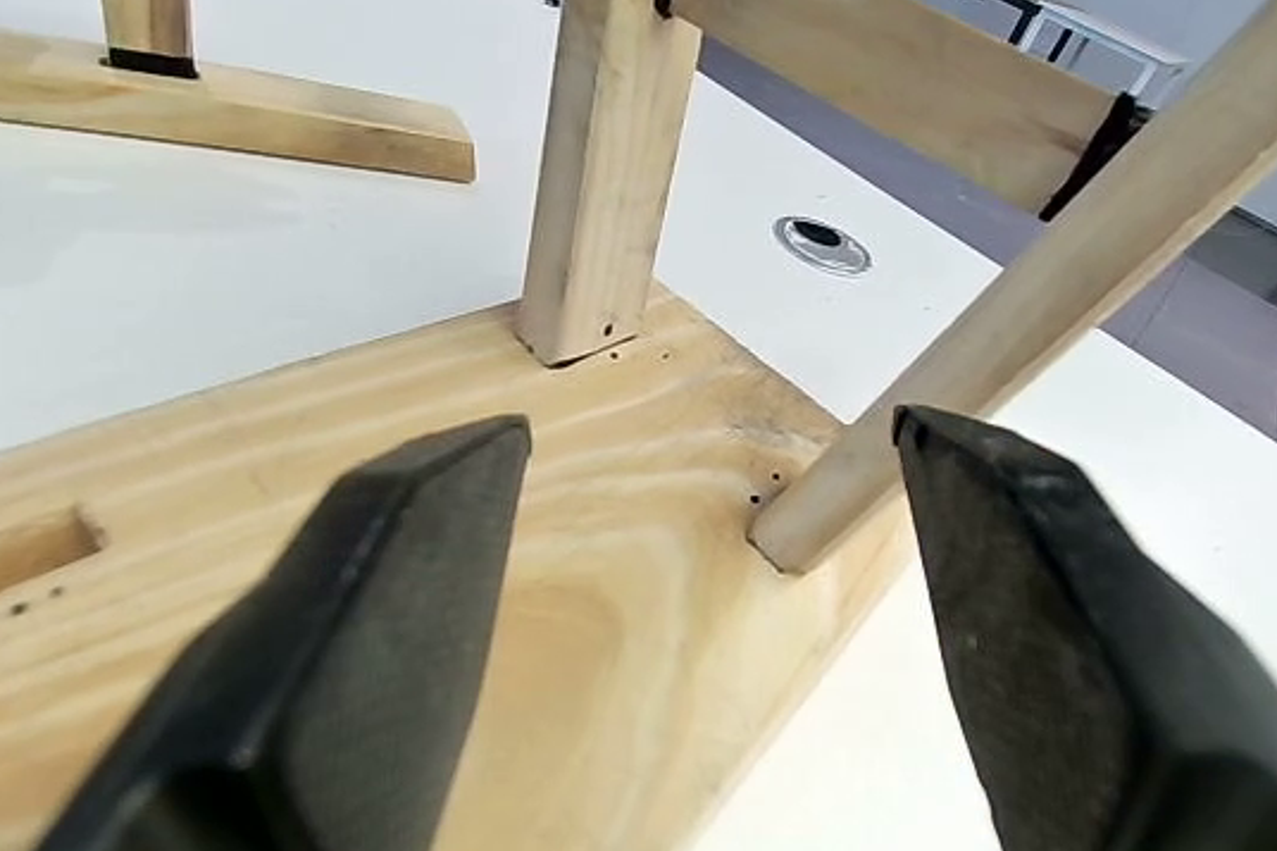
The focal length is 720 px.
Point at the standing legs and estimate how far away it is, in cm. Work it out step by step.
Pixel: (620, 32)
Edges: (562, 26), (698, 48)
Apparent size = sqrt((698 - 562)^2 + (48 - 26)^2) = 138 px
Actual size: about 3.4 cm
Depth = focal length * actual size / apparent size = 720 * 3.4 / 138 = 17.7 cm
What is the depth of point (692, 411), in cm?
21.6
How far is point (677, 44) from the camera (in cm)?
17.8
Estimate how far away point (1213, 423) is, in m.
0.360
